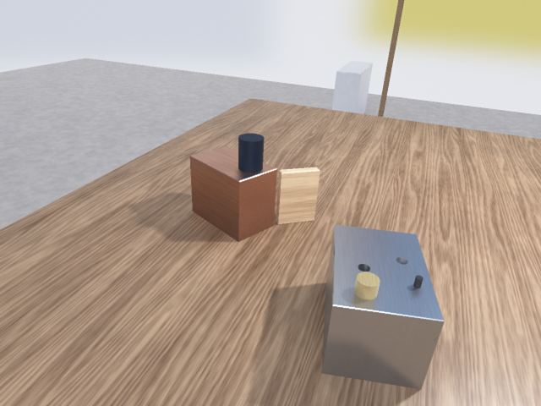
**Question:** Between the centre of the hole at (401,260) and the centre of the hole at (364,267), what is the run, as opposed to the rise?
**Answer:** 3.1 cm

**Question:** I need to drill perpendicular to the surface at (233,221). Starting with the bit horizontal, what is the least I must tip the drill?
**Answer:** 0°

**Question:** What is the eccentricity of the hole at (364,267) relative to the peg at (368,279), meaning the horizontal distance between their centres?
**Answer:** 2.6 cm

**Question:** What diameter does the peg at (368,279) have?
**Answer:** 1.4 cm

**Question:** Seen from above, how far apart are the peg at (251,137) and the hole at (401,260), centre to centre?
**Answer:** 18.0 cm

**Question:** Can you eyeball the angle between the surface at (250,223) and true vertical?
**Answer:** 0°

